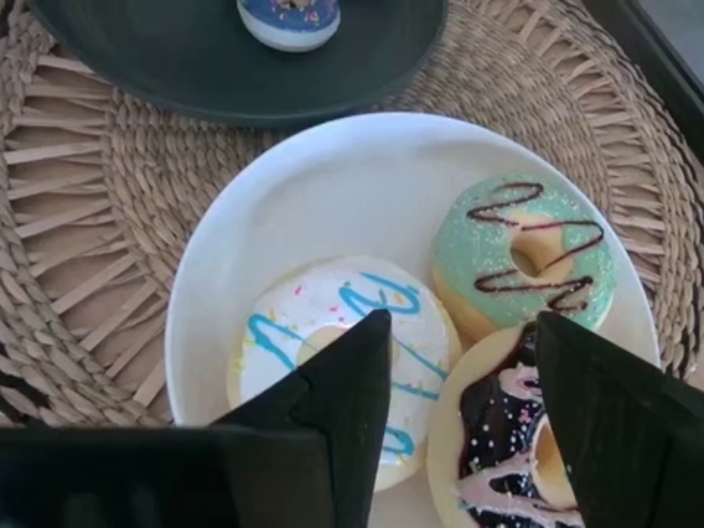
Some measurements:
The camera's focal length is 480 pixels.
Q: Where would the white plate at pixel [244, 220] land, bottom or top, once the image is given a quarter-turn counterclockwise?
A: bottom
Q: If the wrist turned the camera away from the green donut at pixel [527, 264], would it be turning left or right?
A: left
Q: Which thirds line would the white plate at pixel [244, 220] have to cross the centre of the frame to reach: left or right?
A: right
